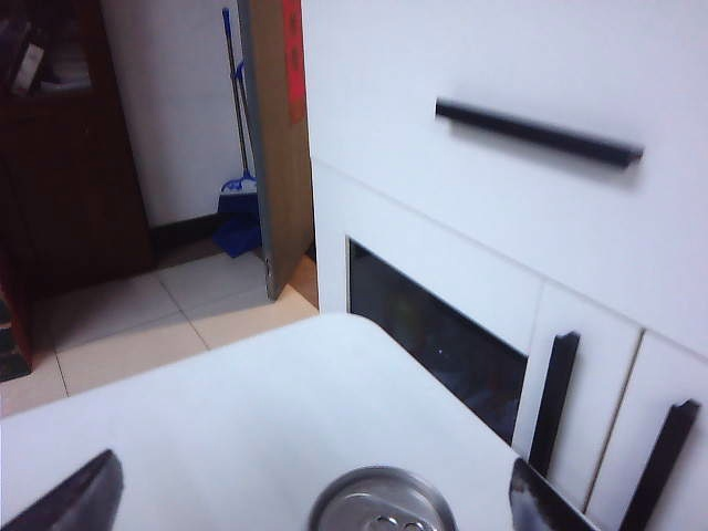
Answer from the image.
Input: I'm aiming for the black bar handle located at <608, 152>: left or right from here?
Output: right
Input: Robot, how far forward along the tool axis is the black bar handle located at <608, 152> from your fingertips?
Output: approx. 20.2 cm
